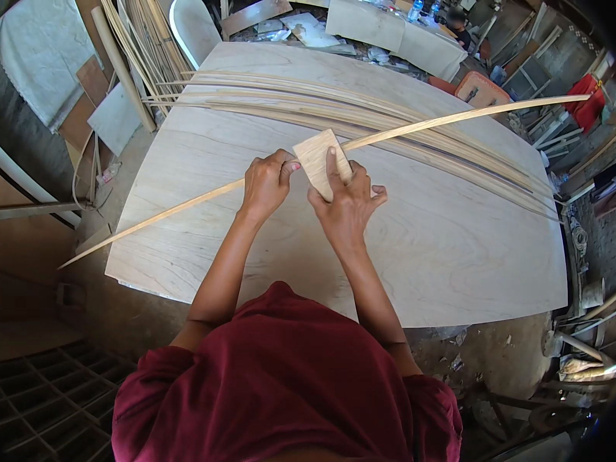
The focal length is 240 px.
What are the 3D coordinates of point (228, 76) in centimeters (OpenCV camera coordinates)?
(-32.4, -65.0, 80.1)

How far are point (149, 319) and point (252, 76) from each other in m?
1.406

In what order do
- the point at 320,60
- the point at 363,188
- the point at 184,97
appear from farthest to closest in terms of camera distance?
the point at 320,60
the point at 184,97
the point at 363,188

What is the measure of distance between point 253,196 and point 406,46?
7.124ft

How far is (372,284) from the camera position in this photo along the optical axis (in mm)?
345

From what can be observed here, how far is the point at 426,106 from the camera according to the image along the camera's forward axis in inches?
35.75

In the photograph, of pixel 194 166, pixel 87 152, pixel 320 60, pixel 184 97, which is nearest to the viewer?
pixel 194 166

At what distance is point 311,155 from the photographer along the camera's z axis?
1.080 ft

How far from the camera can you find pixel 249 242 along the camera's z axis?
339 millimetres

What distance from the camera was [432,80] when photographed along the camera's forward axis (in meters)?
1.606

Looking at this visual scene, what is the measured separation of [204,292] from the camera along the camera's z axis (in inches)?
12.81

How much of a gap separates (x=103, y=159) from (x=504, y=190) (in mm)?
2569

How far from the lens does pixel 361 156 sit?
763 mm

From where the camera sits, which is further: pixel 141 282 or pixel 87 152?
pixel 87 152

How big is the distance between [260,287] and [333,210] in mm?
336

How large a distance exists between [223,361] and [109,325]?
58.93 inches

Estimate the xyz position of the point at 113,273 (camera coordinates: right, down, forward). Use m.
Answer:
(-0.553, 0.127, 0.502)

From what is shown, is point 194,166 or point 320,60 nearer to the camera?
point 194,166

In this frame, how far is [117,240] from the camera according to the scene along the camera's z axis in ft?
1.732

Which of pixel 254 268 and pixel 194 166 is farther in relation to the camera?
pixel 194 166

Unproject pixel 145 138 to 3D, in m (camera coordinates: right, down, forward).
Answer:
(-1.271, -0.730, 1.446)

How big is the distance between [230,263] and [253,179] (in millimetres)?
127

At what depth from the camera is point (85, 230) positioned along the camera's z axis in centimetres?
116.6
